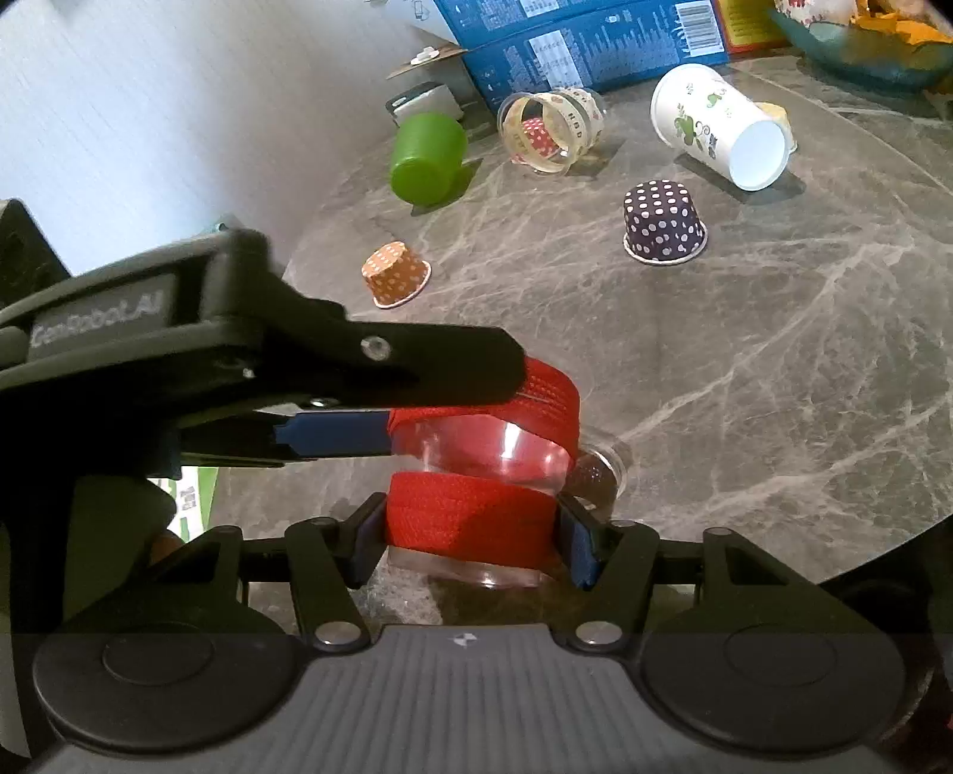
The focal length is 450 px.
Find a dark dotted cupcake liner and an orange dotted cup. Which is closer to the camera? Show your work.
Dark dotted cupcake liner: at (666, 232), depth ~ 19.8 cm
Orange dotted cup: at (395, 272), depth ~ 28.7 cm
Compare the depths: 19.8 < 28.7
Closer: dark dotted cupcake liner
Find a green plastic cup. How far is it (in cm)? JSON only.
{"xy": [432, 140], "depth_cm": 35.0}
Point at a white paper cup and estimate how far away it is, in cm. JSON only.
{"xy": [703, 116], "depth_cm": 19.6}
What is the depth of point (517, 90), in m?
0.405
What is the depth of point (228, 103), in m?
0.561
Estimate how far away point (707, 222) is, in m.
0.213
